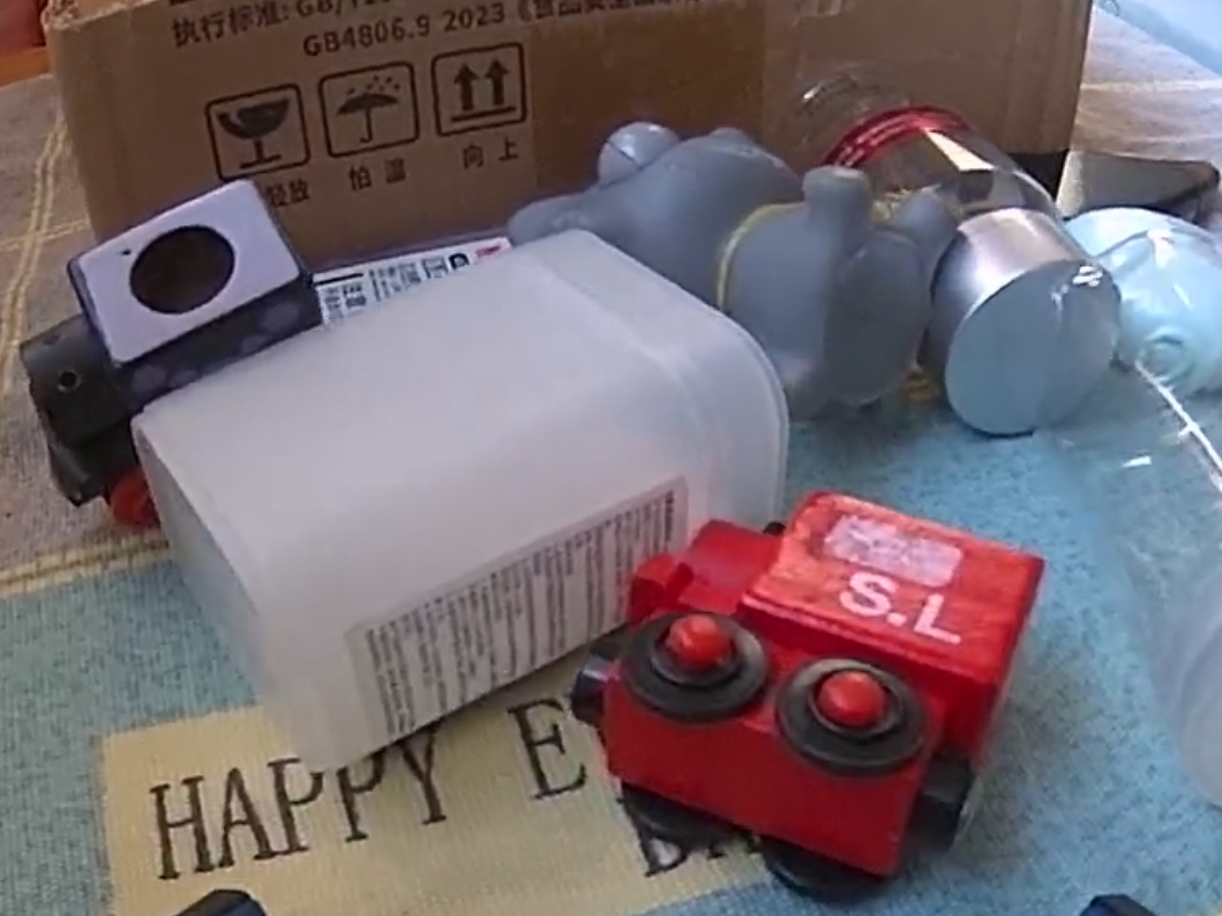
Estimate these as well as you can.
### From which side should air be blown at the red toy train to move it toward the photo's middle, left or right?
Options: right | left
right

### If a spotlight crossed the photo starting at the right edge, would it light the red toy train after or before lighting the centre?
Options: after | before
before

